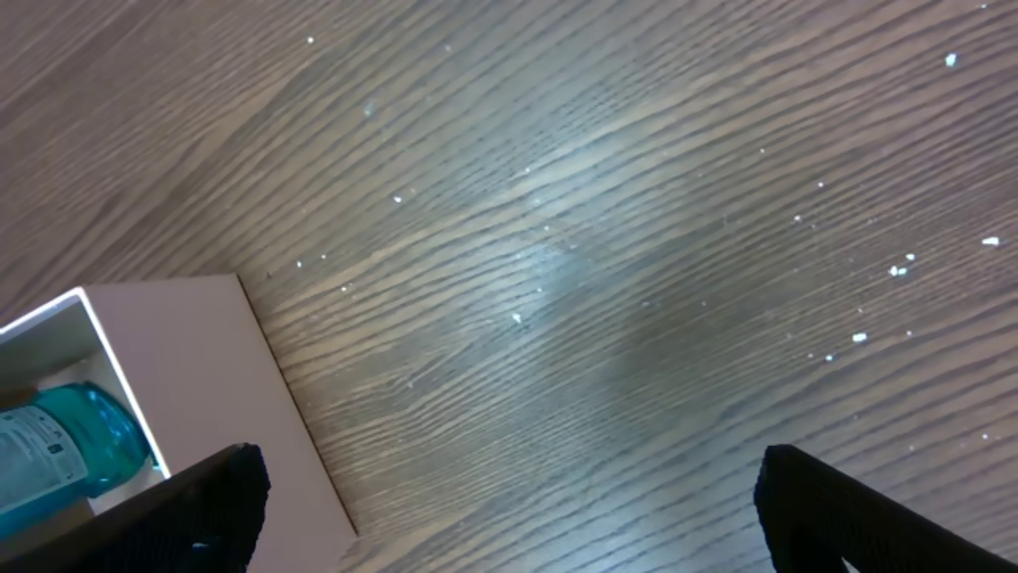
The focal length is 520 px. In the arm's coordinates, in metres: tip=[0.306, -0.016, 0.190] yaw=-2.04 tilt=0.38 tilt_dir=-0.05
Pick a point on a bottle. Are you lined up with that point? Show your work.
Bottle: at (72, 438)
Where the gripper would land: (563, 317)
Gap right in the picture ≈ -0.294 m
Gap up in the picture ≈ -0.079 m
Picture right, in the arm's axes = (cos(yaw), sin(yaw)) = (cos(-2.04), sin(-2.04)) = (-0.452, -0.892)
Picture up, in the arm's axes = (-sin(yaw), cos(yaw)) = (0.892, -0.452)
Move = gap right × picture right + gap up × picture up = -0.294 × (-0.452, -0.892) + (-0.079) × (0.892, -0.452) = (0.062, 0.298) m
Goal = tip + move = (0.306, -0.016) + (0.062, 0.298) = (0.368, 0.282) m
Distance to move = √(0.062² + 0.298²) = 0.304 m
Lined up (within 0.02 m)? 0.304 ≥ 0.02, so no
